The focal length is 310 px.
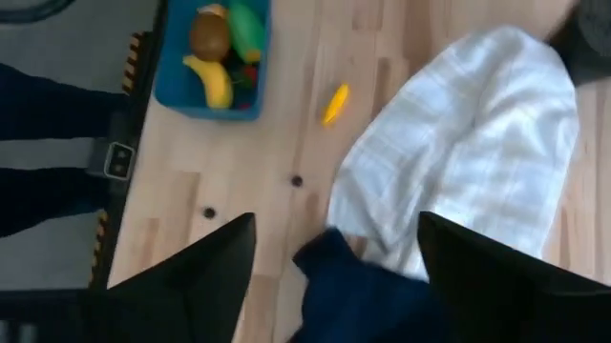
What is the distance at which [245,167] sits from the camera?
42.4 cm

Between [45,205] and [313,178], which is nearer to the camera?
[313,178]

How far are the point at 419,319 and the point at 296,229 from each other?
0.183m

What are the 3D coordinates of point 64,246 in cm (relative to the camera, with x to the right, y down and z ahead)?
(-99.8, 30.2, 123.4)

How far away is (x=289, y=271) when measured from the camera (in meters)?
0.403

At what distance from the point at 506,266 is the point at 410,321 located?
34.4 centimetres

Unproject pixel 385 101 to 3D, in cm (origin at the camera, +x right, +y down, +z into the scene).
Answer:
(10.5, -10.0, 43.8)

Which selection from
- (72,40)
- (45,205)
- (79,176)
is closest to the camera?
(45,205)

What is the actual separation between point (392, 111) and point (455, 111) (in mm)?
87

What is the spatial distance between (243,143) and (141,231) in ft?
0.591

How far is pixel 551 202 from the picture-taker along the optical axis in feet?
1.246

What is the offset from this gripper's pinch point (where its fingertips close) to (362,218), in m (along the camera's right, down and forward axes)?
(0.057, 0.043, 0.299)

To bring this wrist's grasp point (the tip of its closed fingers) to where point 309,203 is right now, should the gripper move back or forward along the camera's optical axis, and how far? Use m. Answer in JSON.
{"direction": "forward", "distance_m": 0.307}

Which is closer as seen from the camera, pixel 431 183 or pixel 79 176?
pixel 431 183

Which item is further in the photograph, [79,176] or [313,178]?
[79,176]

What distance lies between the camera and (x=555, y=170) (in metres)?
0.384

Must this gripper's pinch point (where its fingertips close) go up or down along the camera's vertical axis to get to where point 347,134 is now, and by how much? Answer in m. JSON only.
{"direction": "up", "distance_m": 0.070}

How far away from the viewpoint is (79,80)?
1331 mm

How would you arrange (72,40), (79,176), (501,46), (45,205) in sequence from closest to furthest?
(501,46) < (45,205) < (79,176) < (72,40)

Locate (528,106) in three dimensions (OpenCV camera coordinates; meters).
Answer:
(0.285, -0.086, 0.401)

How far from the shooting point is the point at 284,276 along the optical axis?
0.402 metres

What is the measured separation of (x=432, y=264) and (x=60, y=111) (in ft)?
3.238

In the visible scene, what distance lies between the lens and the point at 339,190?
1.365 feet

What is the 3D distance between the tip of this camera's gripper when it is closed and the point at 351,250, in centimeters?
29.4

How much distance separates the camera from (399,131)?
0.424m

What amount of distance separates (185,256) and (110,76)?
1580 mm

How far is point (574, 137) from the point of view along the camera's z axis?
1.349 ft
